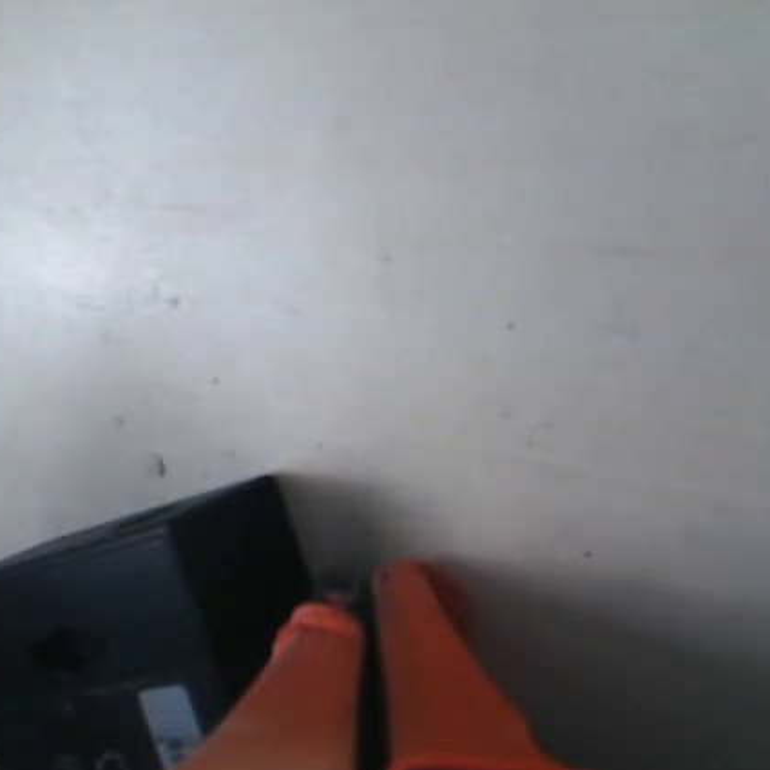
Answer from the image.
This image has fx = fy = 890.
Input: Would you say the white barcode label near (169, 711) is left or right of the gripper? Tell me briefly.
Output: From the hand's current position, the white barcode label near (169, 711) is to the left.
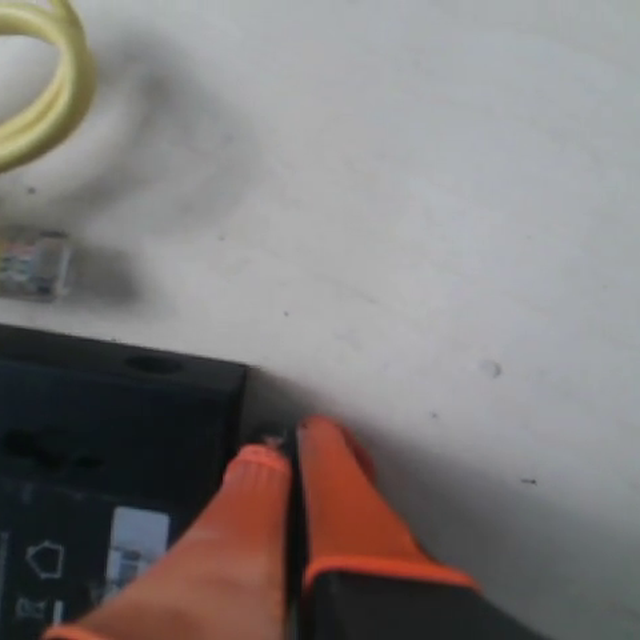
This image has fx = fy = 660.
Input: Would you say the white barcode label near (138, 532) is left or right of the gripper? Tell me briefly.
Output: From the hand's current position, the white barcode label near (138, 532) is to the left.
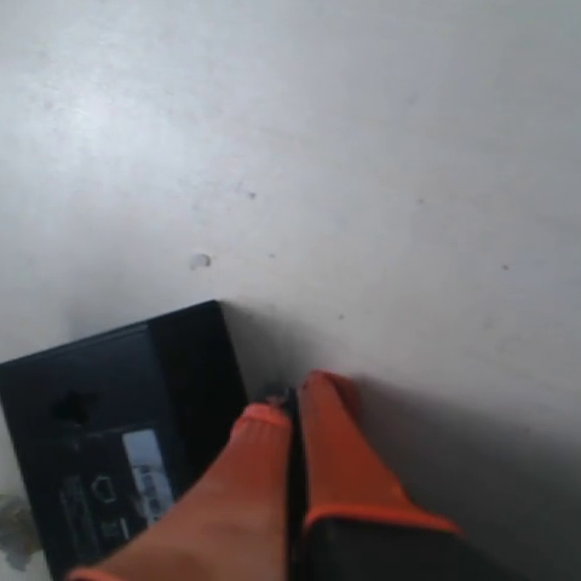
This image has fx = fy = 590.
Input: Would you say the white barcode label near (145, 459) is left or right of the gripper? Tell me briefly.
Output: From the hand's current position, the white barcode label near (145, 459) is to the left.
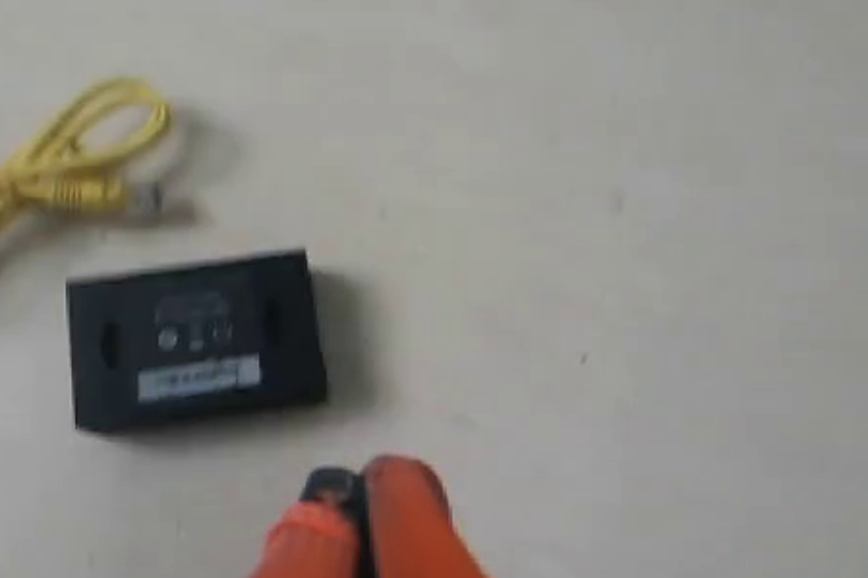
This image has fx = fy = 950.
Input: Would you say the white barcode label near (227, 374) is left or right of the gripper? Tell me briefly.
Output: From the hand's current position, the white barcode label near (227, 374) is to the left.
